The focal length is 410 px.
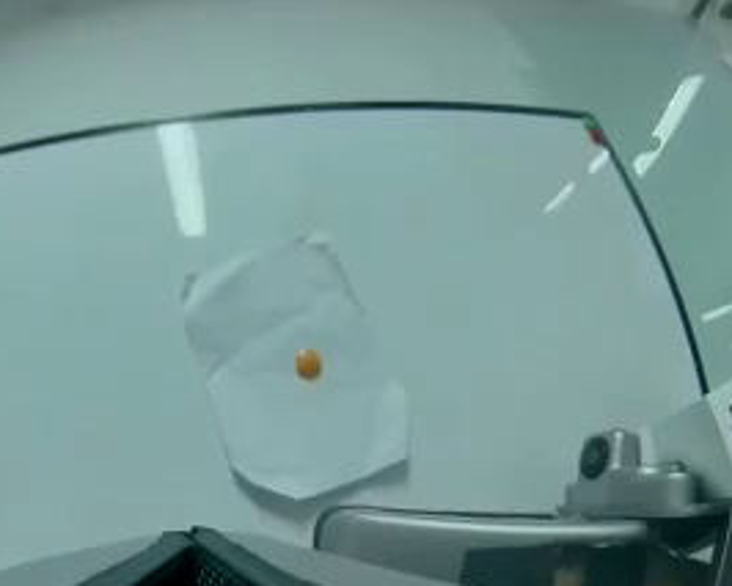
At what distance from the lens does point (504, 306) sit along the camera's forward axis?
574 millimetres

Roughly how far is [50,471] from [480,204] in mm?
664

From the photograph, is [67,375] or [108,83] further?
[108,83]

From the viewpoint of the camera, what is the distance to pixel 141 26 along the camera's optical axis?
44.98 inches

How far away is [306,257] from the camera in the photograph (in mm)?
530

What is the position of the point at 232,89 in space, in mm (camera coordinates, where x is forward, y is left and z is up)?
(1057, 322, 567)

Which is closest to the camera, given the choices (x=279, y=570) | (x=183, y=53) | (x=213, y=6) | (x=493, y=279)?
(x=279, y=570)

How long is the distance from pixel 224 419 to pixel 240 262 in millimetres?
197

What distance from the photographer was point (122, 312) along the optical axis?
441mm

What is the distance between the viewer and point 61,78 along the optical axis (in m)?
0.99

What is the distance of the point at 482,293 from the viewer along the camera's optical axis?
1.882 feet

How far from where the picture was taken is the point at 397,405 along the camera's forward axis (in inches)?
18.92

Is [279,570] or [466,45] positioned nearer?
[279,570]

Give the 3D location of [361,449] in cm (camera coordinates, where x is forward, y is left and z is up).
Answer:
(44.8, -0.3, -16.7)

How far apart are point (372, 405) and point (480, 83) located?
110.4 cm

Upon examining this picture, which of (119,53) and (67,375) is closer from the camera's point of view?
(67,375)

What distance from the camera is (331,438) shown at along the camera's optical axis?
1.458 feet

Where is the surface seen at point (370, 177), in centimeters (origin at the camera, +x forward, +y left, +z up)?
(61.0, -1.1, 16.2)

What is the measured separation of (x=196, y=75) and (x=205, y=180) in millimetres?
734

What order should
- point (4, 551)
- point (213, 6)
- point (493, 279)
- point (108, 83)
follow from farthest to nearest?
point (213, 6), point (108, 83), point (493, 279), point (4, 551)

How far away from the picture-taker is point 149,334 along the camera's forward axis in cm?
43.9

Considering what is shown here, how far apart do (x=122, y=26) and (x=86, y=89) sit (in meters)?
0.34

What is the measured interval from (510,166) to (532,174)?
3.8 centimetres
